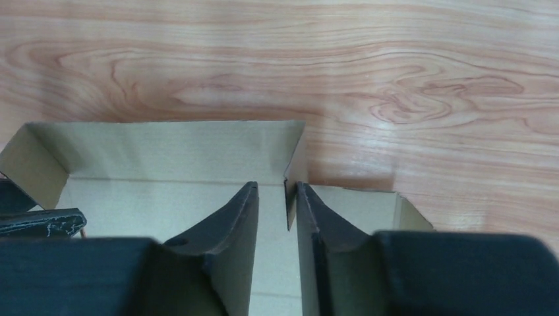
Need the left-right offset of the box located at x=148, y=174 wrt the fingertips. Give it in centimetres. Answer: It comes to 8.3 cm left.
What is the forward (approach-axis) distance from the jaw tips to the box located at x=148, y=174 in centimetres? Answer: Approx. 3.3 cm.
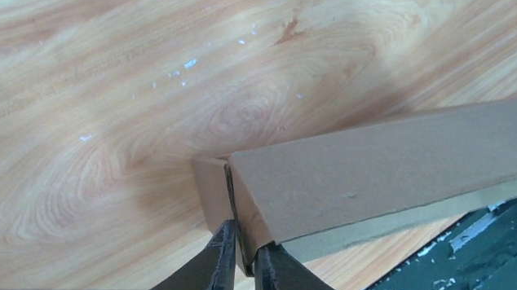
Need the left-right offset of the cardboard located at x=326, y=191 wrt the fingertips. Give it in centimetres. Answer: It comes to 3.0 cm right.
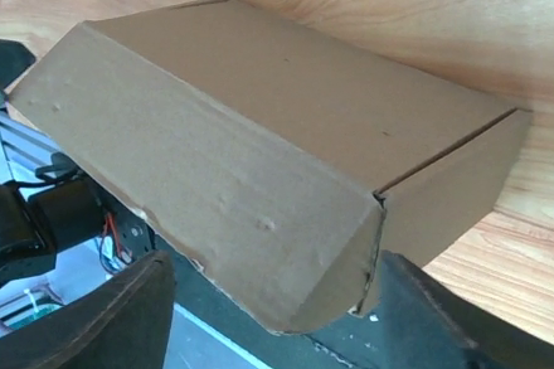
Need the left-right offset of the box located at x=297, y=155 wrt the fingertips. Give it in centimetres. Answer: It comes to 1.3 cm right.
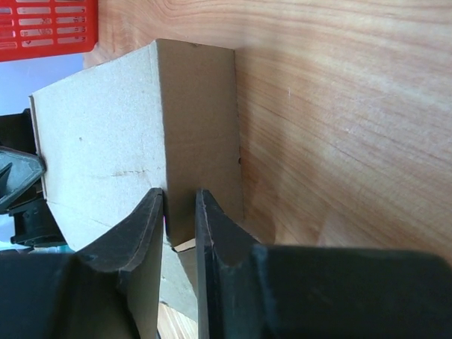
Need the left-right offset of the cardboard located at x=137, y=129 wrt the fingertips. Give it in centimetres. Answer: It comes to 1.4 cm left.
